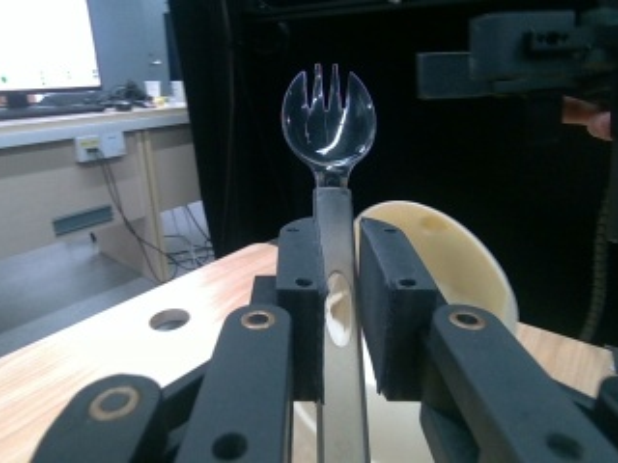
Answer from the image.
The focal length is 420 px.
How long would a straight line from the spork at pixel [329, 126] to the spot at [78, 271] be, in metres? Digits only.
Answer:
2.03
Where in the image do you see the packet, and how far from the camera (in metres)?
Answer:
Packet not found.
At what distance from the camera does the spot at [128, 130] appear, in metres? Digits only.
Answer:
1.50
